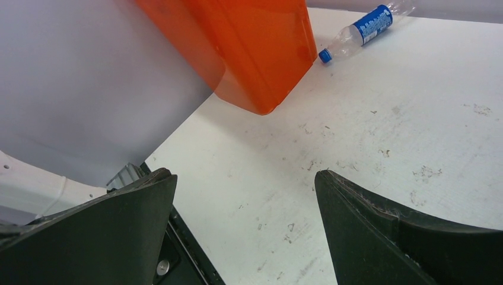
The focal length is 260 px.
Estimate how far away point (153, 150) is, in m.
0.800
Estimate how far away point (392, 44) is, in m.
0.576
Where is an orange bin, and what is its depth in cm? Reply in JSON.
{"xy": [243, 40], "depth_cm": 48.5}
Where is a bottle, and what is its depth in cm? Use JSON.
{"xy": [359, 32], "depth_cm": 58.1}
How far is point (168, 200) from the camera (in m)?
0.140
